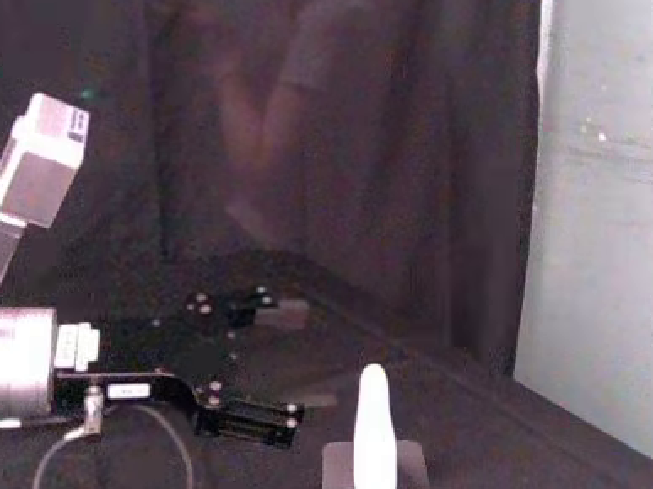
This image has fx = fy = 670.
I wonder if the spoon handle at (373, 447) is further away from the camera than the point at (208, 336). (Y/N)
N

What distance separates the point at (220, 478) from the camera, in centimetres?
around 46.2 cm

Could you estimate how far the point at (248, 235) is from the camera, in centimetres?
around 88.9 cm

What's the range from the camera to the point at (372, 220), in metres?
around 0.915 m

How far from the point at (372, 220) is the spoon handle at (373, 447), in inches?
around 30.6 in

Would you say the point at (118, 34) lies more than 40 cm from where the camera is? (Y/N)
Y

